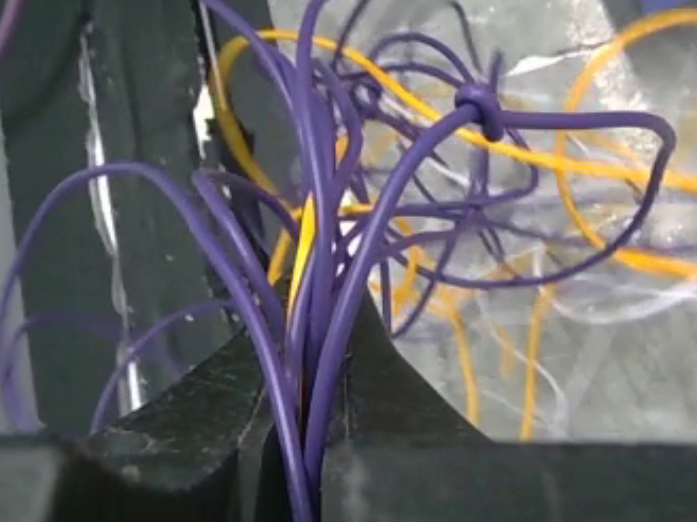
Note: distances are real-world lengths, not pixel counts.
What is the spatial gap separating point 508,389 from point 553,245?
0.211 feet

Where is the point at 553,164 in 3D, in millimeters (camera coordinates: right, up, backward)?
(90, 43, -366)

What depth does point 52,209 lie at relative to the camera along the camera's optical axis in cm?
42.7

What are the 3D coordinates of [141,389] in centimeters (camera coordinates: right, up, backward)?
(-9.7, -6.0, -39.7)

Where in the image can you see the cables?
(485, 175)

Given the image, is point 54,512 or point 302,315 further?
point 302,315

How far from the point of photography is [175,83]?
1.392ft

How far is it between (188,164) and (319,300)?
31.4 cm

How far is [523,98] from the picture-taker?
1.229 feet

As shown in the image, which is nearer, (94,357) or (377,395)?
(377,395)

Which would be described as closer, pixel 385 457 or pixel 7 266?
pixel 385 457

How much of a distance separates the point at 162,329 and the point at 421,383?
32.1 centimetres

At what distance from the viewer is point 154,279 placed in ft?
1.33

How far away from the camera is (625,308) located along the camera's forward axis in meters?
0.35

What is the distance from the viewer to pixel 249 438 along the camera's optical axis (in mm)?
79

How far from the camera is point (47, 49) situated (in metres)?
0.45

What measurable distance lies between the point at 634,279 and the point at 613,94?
0.08 metres

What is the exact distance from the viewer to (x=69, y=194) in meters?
0.43
